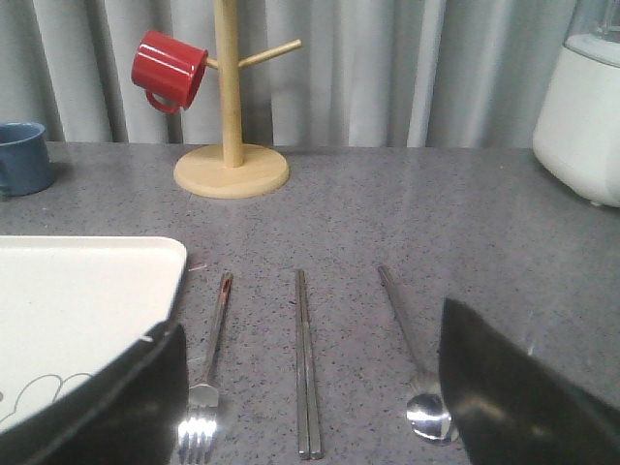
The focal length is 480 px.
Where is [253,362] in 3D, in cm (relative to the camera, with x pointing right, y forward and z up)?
(-4.0, 35.6, -10.5)

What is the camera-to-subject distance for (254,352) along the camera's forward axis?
0.365m

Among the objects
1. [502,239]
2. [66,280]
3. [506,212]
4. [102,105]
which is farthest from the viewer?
[102,105]

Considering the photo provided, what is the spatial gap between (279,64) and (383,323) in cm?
41.1

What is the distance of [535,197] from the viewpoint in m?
0.596

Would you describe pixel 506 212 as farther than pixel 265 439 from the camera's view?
Yes

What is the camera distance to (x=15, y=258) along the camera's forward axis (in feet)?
1.485

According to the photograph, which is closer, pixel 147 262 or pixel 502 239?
pixel 147 262

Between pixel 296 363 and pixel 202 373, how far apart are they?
2.70 inches

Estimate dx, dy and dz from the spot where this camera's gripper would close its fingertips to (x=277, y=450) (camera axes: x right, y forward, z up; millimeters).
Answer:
(-21, 181, -110)

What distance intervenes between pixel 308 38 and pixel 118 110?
29.6 cm

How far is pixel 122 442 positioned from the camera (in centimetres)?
8.1

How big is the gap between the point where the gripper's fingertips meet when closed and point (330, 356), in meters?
0.257

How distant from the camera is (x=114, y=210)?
0.536m

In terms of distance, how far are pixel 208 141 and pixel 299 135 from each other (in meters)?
0.138

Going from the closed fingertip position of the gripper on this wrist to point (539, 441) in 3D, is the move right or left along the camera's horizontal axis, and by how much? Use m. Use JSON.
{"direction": "right", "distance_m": 0.032}

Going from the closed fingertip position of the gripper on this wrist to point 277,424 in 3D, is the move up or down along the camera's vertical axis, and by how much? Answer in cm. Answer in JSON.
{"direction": "down", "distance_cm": 10.1}

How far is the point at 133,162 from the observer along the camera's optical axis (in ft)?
2.121

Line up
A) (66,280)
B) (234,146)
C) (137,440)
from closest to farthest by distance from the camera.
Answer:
(137,440) → (66,280) → (234,146)

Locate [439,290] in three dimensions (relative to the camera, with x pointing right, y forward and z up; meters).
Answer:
(0.120, 0.435, -0.063)

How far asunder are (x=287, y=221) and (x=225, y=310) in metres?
0.154

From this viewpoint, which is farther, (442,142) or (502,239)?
(442,142)

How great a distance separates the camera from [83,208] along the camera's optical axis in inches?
21.18

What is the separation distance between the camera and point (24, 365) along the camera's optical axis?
0.346m

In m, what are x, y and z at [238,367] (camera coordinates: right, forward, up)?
(-0.050, 0.352, -0.108)

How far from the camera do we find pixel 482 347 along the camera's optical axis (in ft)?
0.307

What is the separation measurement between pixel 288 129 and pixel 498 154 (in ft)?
1.030
